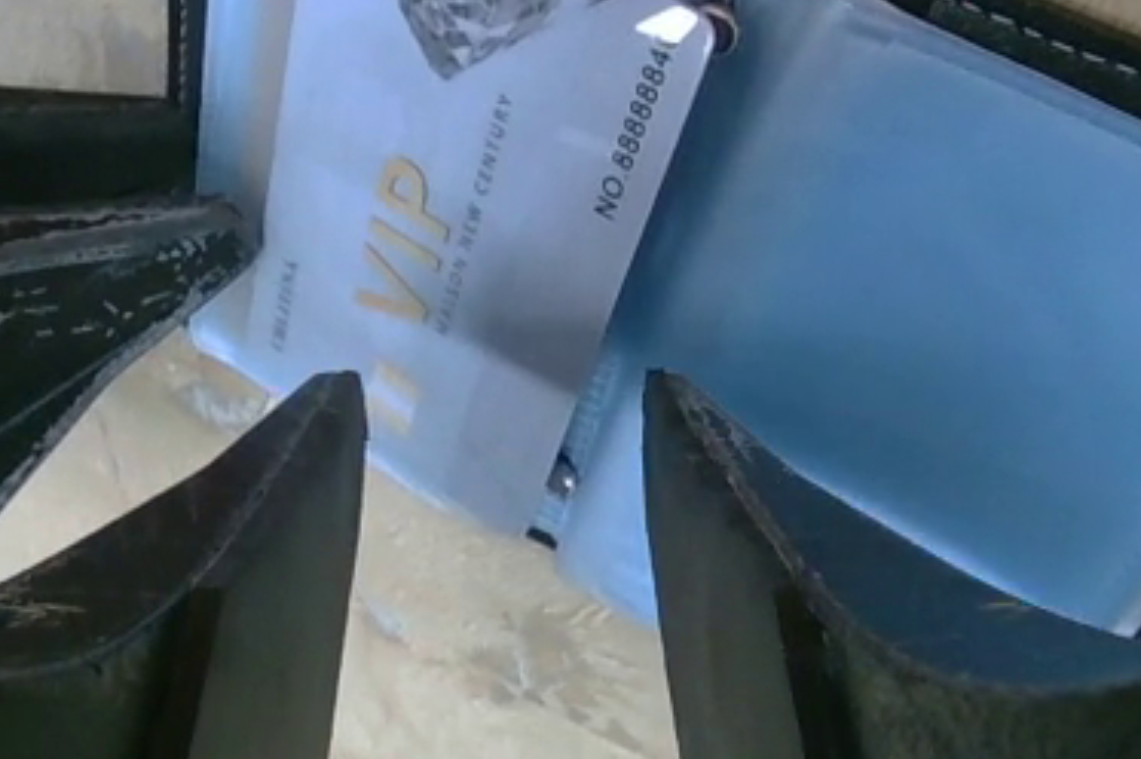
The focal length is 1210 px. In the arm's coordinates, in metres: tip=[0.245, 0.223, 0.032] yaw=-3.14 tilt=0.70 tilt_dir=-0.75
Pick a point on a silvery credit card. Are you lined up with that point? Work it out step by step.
Silvery credit card: pixel (487, 99)
Going straight down, the gripper lands at: (542, 364)
Gap right in the image ≈ -0.006 m
Gap up in the image ≈ 0.036 m
Image right, in the arm's axes = (cos(yaw), sin(yaw)) = (cos(-3.14), sin(-3.14)) = (-1.000, -0.002)
Image up, in the arm's axes = (-sin(yaw), cos(yaw)) = (0.002, -1.000)
Move = gap right · image right + gap up · image up = -0.006 · (-1.000, -0.002) + 0.036 · (0.002, -1.000) = (0.006, -0.036) m
New position = tip + move = (0.245, 0.223) + (0.006, -0.036) = (0.251, 0.187) m
Length of the move = √(0.006² + (-0.036)²) = 0.036 m
Lined up (within 0.02 m)? 0.036 ≥ 0.02, so no
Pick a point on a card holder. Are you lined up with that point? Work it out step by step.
Card holder: pixel (1099, 313)
Going straight down, the gripper lands at: (542, 364)
Gap right in the image ≈ 0.063 m
Gap up in the image ≈ 0.023 m
Image right, in the arm's axes = (cos(yaw), sin(yaw)) = (cos(-3.14), sin(-3.14)) = (-1.000, -0.002)
Image up, in the arm's axes = (-sin(yaw), cos(yaw)) = (0.002, -1.000)
Move = gap right · image right + gap up · image up = 0.063 · (-1.000, -0.002) + 0.023 · (0.002, -1.000) = (-0.063, -0.023) m
New position = tip + move = (0.245, 0.223) + (-0.063, -0.023) = (0.182, 0.200) m
Length of the move = √((-0.063)² + (-0.023)²) = 0.067 m
Lined up (within 0.02 m)? 0.067 ≥ 0.02, so no
